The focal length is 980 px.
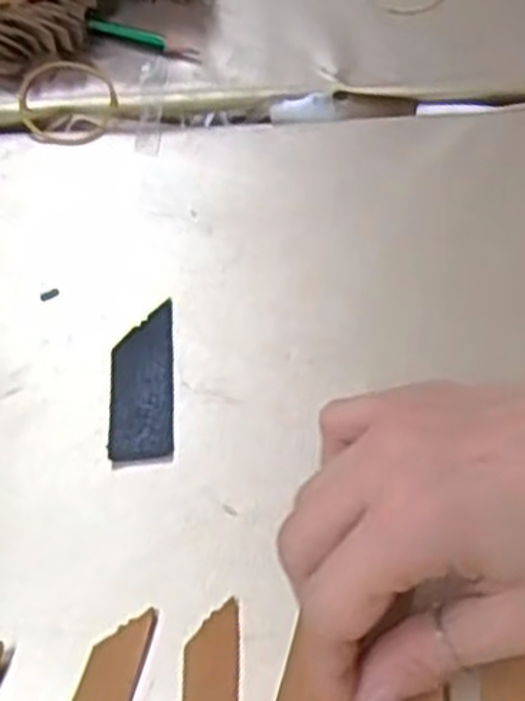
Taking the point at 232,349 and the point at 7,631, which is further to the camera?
the point at 232,349

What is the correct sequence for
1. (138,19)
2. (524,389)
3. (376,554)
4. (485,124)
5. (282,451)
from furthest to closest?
1. (138,19)
2. (485,124)
3. (282,451)
4. (524,389)
5. (376,554)

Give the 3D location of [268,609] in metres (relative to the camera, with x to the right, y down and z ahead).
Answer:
(0.002, 0.082, 0.319)

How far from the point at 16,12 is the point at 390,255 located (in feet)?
0.673

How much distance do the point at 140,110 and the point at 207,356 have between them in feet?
0.456

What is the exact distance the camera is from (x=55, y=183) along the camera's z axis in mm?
426

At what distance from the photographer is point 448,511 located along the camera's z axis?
0.795 ft

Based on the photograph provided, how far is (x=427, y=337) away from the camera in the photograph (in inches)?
14.66

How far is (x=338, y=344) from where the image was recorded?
37.0 cm

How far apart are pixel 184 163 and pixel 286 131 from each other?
47 mm

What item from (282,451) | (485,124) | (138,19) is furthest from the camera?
(138,19)

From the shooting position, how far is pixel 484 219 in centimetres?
39.4

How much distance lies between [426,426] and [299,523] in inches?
1.89

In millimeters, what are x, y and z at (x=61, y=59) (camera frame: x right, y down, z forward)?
(-92, -134, 450)

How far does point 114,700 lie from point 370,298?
169mm

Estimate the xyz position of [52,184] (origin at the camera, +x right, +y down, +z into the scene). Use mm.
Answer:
(-90, -72, 426)

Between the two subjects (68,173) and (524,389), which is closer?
(524,389)

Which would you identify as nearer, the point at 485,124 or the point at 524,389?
the point at 524,389

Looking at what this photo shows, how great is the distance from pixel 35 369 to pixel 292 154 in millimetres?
141

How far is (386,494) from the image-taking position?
250mm

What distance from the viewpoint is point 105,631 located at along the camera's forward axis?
31.8 centimetres

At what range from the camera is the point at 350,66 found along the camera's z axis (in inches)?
17.46

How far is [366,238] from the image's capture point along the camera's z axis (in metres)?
0.396
